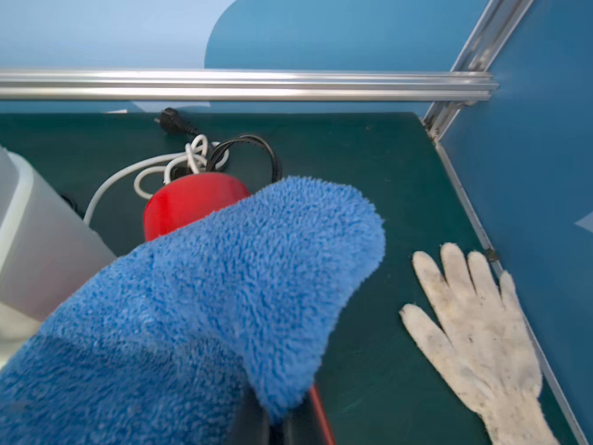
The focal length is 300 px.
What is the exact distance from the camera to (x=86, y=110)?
1.509 feet

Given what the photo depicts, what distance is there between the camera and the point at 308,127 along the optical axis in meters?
0.528

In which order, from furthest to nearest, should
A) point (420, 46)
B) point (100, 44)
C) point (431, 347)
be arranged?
point (420, 46), point (100, 44), point (431, 347)

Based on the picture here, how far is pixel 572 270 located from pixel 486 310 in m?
0.098

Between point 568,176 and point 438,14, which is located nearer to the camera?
point 568,176

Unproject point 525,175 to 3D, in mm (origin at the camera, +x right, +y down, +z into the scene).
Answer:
(298, -59, 424)

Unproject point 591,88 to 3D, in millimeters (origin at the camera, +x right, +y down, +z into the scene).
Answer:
(305, -131, 340)

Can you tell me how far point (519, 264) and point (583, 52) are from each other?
243 millimetres

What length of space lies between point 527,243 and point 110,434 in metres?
0.499

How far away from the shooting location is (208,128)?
1.608 feet

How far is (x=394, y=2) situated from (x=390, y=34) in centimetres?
3.9

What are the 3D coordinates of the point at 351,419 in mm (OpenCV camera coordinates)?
(53, 185, 317)

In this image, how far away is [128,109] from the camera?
475 mm

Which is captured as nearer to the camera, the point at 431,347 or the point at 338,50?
the point at 431,347

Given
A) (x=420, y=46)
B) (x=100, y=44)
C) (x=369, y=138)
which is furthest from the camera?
(x=369, y=138)

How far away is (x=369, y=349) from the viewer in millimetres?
355

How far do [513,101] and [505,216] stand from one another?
14.8cm

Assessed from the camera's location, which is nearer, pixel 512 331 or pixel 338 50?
pixel 512 331

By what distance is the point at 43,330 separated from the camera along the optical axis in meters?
0.094

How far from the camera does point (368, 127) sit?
54.9 centimetres

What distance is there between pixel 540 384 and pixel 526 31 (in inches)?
15.52

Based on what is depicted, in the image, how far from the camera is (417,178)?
0.501 m

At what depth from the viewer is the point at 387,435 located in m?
0.315
